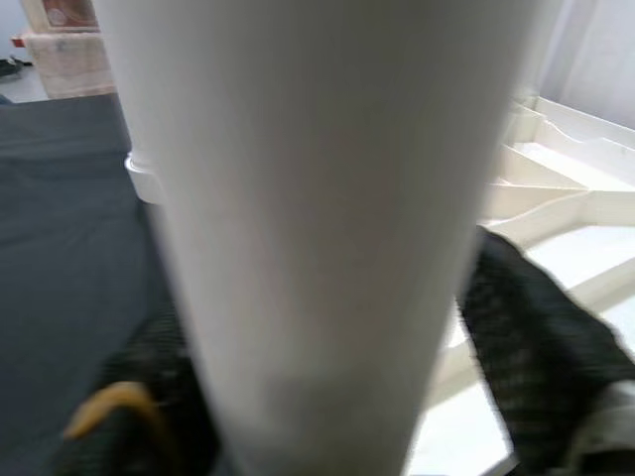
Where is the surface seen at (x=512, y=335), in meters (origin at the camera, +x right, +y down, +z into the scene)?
(0.032, 0.017, 0.067)

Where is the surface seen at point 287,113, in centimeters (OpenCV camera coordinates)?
(-0.4, -1.5, 5.0)

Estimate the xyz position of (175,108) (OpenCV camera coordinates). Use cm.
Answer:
(-1.9, -1.6, 5.2)

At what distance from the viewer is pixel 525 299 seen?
0.07 metres

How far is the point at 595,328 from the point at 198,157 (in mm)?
64

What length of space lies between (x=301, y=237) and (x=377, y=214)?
1.1 cm

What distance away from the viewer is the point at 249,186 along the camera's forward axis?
2.09 inches

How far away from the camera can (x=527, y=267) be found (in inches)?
2.81

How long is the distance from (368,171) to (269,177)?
0.51 inches

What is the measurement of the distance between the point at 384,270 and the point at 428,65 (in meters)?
0.03

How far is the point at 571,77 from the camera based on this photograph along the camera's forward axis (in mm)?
525

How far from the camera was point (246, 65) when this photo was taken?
48 mm

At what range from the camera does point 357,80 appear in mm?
48

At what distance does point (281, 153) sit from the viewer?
51 millimetres

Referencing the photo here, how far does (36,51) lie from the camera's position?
87.3 cm

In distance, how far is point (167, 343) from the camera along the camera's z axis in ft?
0.20
